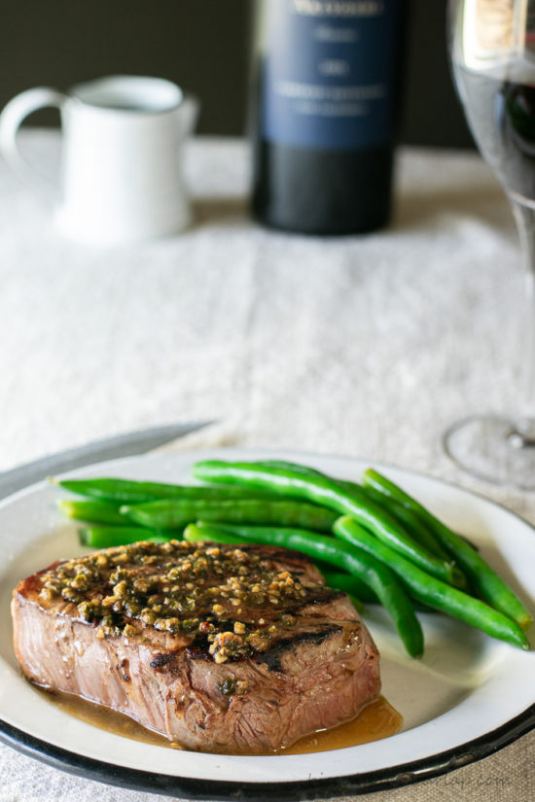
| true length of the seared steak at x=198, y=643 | 11 cm |
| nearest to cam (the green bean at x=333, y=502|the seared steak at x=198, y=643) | the seared steak |
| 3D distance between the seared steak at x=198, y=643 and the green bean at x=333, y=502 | 10 cm |
